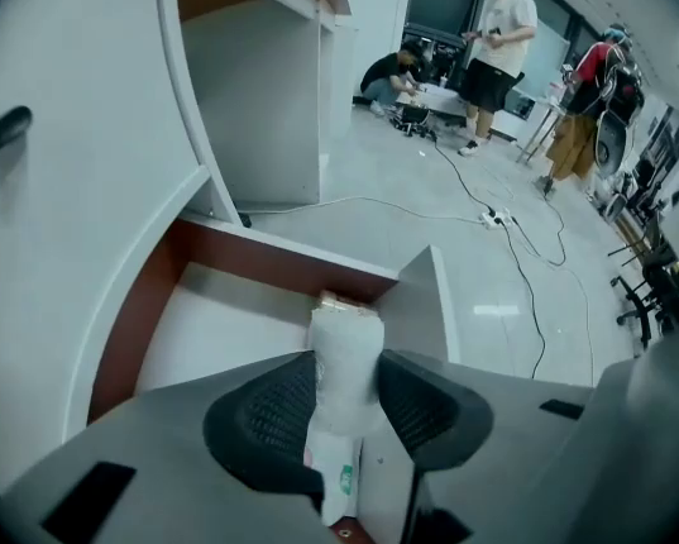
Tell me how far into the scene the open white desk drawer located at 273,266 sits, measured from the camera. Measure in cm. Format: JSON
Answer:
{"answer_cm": 24.3}
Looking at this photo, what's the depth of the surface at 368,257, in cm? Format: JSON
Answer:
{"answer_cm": 71.9}
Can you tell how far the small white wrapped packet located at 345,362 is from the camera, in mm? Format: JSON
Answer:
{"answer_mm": 97}
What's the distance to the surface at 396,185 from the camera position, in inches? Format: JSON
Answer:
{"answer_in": 38.9}
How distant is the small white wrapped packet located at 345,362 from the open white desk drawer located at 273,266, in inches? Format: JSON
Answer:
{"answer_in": 7.1}
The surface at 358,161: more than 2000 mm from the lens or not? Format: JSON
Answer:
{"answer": false}
